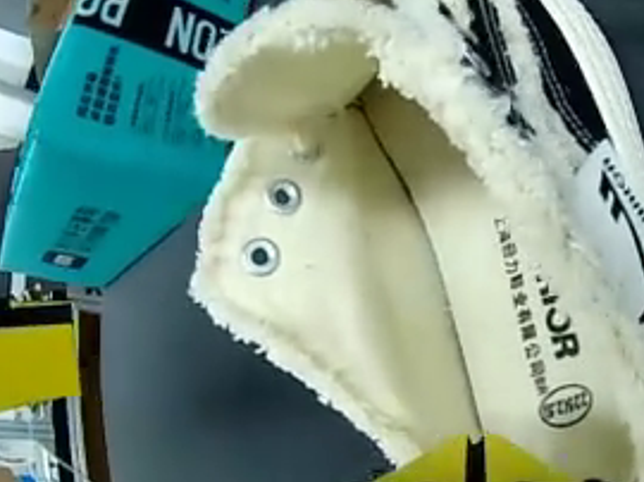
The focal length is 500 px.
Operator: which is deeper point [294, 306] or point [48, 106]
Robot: point [48, 106]
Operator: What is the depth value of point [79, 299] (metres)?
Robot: 1.168
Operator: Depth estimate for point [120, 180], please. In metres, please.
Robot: 0.329
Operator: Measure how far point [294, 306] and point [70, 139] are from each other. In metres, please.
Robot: 0.227
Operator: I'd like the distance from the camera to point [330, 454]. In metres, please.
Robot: 0.229
